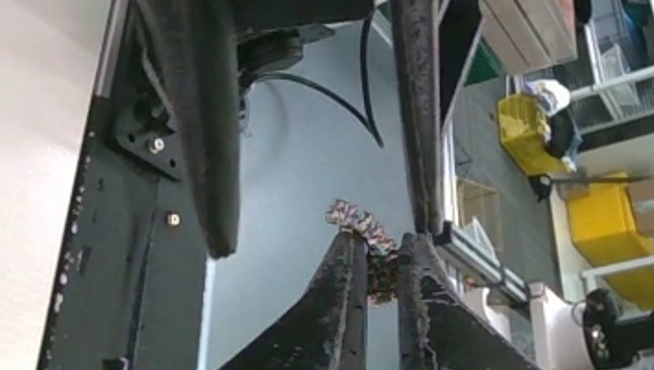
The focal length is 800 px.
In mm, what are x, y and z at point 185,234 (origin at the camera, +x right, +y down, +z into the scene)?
(-100, 34, 581)

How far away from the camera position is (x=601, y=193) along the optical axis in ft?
14.52

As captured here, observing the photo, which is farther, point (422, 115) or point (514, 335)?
point (514, 335)

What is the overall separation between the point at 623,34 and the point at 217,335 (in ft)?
13.27

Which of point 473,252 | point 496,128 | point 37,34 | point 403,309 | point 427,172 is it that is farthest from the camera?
point 496,128

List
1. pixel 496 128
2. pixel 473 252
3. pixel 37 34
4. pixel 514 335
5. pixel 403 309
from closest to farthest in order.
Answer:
pixel 403 309 < pixel 37 34 < pixel 473 252 < pixel 514 335 < pixel 496 128

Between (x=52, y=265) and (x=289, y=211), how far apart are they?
259 millimetres

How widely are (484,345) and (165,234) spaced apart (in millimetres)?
492

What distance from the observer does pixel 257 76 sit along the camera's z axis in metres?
0.57

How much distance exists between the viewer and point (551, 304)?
1113mm

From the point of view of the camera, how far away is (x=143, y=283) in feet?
1.76

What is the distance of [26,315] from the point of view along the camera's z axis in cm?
46.1

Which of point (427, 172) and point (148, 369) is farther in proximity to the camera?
point (148, 369)

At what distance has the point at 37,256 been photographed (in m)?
0.48

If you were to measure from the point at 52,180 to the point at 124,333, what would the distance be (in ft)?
0.35

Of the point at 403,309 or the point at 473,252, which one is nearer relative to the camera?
the point at 403,309

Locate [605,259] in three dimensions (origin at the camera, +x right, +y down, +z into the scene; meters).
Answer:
(1.596, 0.428, 4.449)

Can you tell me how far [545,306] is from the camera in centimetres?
110.8

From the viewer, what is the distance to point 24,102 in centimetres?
49.5

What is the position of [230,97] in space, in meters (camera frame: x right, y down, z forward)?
(-0.020, -0.019, 0.171)

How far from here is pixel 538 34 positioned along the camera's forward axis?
1.02 m

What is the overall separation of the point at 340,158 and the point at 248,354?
72.5 cm

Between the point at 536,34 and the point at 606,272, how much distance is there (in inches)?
141.80
